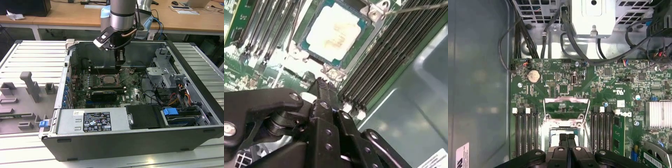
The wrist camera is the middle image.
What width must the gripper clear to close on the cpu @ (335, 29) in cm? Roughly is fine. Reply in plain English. The cpu @ (335, 29) has a width of 4 centimetres.
